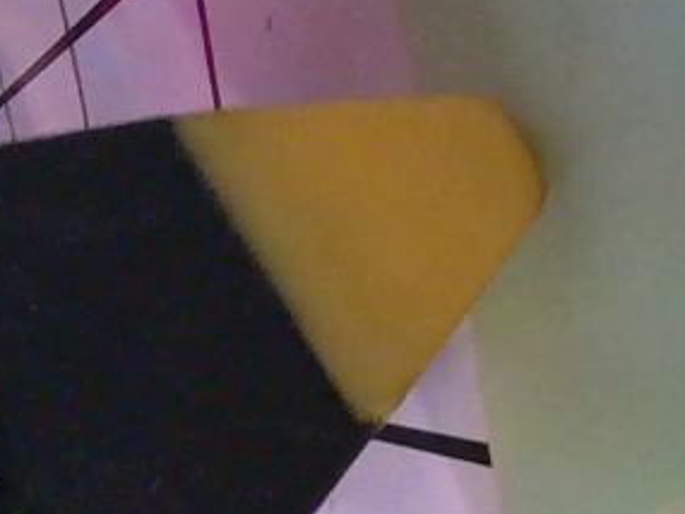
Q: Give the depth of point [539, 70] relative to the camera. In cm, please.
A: The depth is 12.0 centimetres.
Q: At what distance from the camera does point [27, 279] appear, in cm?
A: Roughly 9.3 centimetres from the viewpoint.
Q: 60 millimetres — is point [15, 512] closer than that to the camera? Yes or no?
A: No.
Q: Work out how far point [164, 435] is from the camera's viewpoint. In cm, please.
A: Roughly 9.2 centimetres.
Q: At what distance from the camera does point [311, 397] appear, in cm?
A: 9.3 centimetres.
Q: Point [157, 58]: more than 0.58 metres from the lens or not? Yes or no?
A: No.
